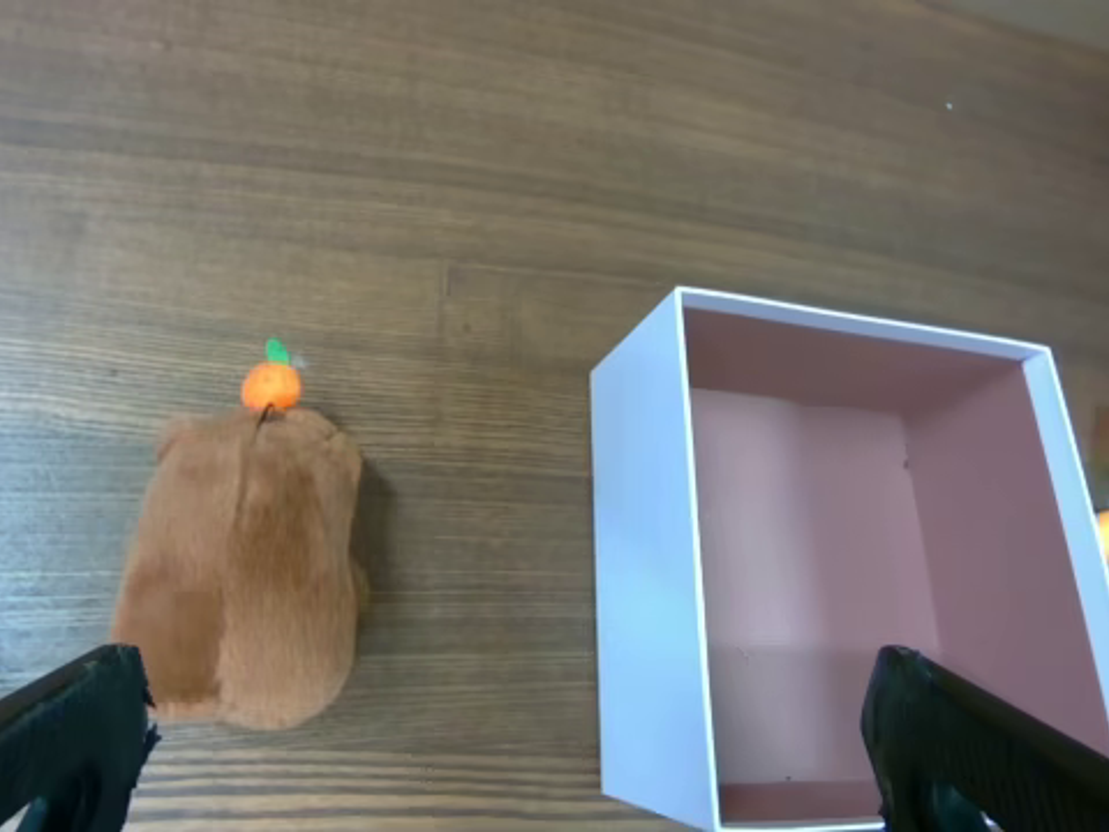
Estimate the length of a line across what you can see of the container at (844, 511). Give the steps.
Actual size: about 21.1 cm
Edge pixels: (597, 564), (1099, 550)
Apparent size = sqrt((1099 - 597)^2 + (564 - 550)^2) = 502 px
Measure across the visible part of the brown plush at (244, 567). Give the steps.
Actual size: about 9.7 cm
Edge pixels: (228, 720), (260, 419)
Apparent size = sqrt((260 - 228)^2 + (720 - 419)^2) = 303 px
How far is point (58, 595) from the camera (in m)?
0.28
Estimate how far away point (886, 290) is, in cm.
44.8
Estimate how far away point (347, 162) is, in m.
0.38
